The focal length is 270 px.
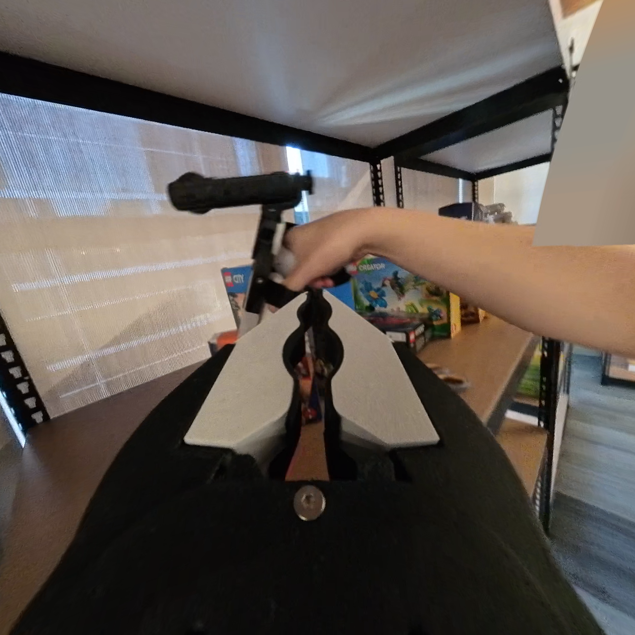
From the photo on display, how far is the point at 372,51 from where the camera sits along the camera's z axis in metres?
0.532

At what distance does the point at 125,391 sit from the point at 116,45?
0.616 metres

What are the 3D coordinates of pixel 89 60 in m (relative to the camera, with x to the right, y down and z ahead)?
(-0.386, -0.436, 0.451)

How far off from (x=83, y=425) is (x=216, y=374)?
0.550m

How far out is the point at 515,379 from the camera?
43.8 centimetres

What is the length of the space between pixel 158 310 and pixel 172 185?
1.489ft

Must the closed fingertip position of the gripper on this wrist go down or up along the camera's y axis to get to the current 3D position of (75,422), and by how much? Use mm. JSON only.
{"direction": "down", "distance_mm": 198}

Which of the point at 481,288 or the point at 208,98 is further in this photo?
the point at 208,98

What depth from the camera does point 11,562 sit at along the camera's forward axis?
0.239 meters

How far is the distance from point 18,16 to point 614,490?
8.271 feet

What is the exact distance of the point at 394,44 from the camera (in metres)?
0.523

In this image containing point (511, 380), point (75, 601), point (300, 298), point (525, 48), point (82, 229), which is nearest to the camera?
point (75, 601)

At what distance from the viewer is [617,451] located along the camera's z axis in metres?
1.563

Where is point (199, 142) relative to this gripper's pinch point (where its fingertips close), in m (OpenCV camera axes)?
(-0.282, -0.405, 0.486)

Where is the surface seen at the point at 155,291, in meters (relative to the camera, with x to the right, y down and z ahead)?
(-0.363, -0.059, 0.599)

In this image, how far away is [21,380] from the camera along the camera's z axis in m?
0.465

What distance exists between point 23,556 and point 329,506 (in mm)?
376

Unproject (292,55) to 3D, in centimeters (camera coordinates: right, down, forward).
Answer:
(-4.8, -50.0, 50.7)

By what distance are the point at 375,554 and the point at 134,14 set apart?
64.5cm

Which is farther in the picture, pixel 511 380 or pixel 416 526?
pixel 511 380

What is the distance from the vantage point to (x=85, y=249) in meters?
0.511

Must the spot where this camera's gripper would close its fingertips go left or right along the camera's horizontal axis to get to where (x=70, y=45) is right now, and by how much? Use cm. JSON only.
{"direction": "left", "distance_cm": 38.9}

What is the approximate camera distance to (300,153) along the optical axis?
0.854 metres

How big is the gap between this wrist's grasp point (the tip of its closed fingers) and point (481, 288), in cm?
18.7

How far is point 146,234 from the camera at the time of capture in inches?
22.76

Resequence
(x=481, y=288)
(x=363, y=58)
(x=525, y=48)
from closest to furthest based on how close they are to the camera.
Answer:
1. (x=481, y=288)
2. (x=363, y=58)
3. (x=525, y=48)

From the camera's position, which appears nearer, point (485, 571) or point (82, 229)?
point (485, 571)
